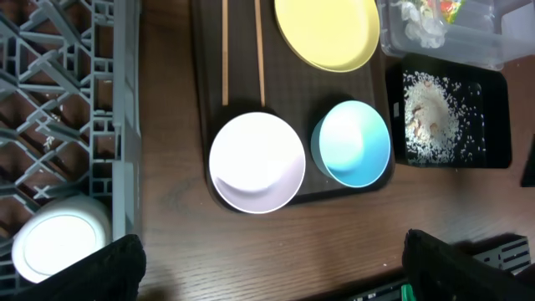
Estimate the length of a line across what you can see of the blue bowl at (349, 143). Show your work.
Real size: about 11.7 cm
Edge pixels: (325, 117), (381, 174)
Size in the image = sqrt((381 - 325)^2 + (174 - 117)^2) = 80 px
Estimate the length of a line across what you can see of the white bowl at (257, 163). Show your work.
Real size: about 12.0 cm
Edge pixels: (222, 128), (291, 197)
Size in the image = sqrt((291 - 222)^2 + (197 - 128)^2) = 98 px
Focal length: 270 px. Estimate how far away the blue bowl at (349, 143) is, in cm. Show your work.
Depth = focal length * real size / size in the image = 270 * 11.7 / 80 = 39.5 cm
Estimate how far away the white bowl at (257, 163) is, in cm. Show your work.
Depth = focal length * real size / size in the image = 270 * 12.0 / 98 = 33.1 cm
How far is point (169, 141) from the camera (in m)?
0.335
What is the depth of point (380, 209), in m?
0.439
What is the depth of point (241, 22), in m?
0.376
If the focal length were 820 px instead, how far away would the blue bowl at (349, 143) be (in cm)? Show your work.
Depth = focal length * real size / size in the image = 820 * 11.7 / 80 = 119.9 cm
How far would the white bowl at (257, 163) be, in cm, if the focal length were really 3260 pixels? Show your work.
Depth = focal length * real size / size in the image = 3260 * 12.0 / 98 = 399.2 cm
